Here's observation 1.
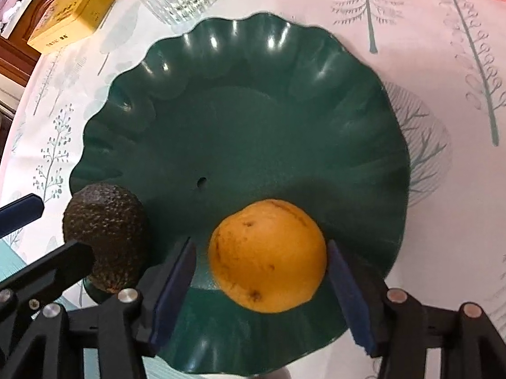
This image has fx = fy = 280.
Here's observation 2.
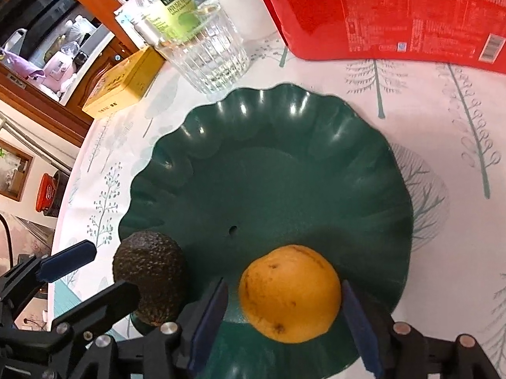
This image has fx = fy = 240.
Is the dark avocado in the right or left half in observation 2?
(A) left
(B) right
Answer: A
